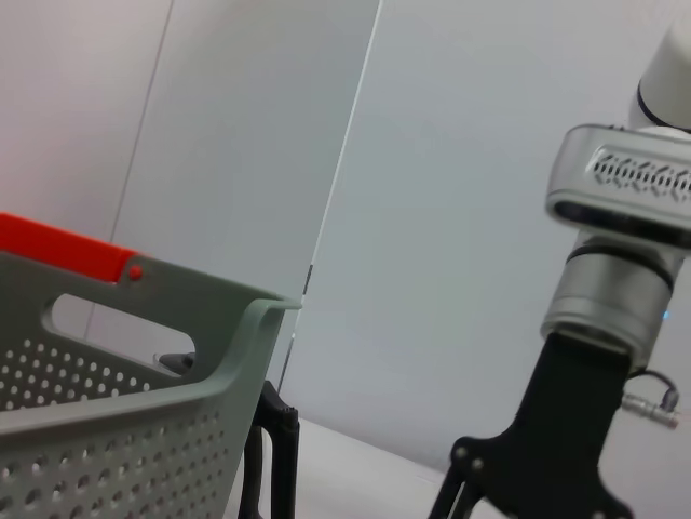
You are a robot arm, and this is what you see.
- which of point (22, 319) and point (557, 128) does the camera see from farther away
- point (557, 128)
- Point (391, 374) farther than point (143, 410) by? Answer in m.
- around 0.649 meters
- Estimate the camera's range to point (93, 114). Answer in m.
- around 0.516 meters
